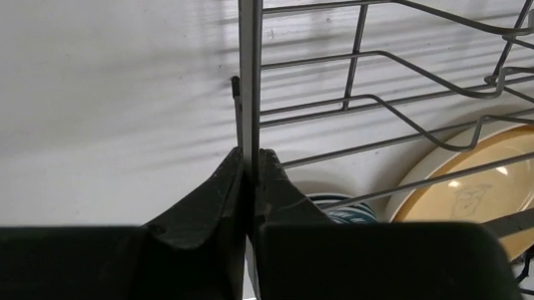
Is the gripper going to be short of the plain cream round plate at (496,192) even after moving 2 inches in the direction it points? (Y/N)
Y.
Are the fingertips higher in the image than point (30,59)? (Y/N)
N.
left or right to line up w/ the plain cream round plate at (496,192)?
Right.
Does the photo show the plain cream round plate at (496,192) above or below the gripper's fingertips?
Below.
